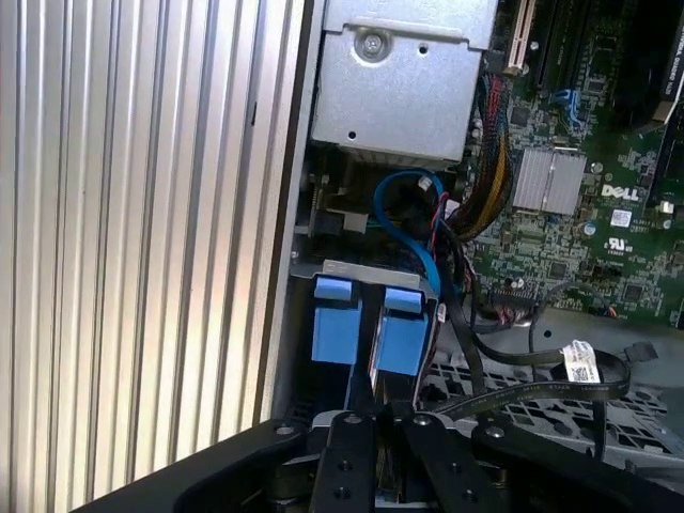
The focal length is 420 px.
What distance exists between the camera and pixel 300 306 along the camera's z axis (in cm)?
20.9

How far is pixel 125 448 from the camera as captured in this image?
39.4 centimetres

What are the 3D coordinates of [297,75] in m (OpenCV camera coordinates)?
(-0.018, -0.074, 0.167)

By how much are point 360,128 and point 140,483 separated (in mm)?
141

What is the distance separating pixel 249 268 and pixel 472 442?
0.922 ft

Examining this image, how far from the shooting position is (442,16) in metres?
0.162

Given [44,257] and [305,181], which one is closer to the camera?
[305,181]

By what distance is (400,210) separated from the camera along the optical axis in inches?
10.11

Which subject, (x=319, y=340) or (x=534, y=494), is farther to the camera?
(x=319, y=340)

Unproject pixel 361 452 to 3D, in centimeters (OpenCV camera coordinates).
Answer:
(0.4, 4.4, 9.7)

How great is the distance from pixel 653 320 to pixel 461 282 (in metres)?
0.179

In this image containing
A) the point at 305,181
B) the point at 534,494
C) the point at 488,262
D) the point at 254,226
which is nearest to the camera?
the point at 534,494

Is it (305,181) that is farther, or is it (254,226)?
(254,226)

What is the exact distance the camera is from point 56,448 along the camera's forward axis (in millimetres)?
405

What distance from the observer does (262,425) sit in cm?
11.0

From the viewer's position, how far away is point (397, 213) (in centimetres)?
25.7

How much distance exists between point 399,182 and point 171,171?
206 mm

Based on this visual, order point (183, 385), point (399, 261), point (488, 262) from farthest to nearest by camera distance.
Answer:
point (183, 385)
point (488, 262)
point (399, 261)

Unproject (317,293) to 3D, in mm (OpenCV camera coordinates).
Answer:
(-11, 14, 190)

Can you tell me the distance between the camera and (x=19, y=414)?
0.401 metres

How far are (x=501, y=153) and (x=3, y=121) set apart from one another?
398 millimetres

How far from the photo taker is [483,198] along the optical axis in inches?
9.43

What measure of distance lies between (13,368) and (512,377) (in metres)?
0.450
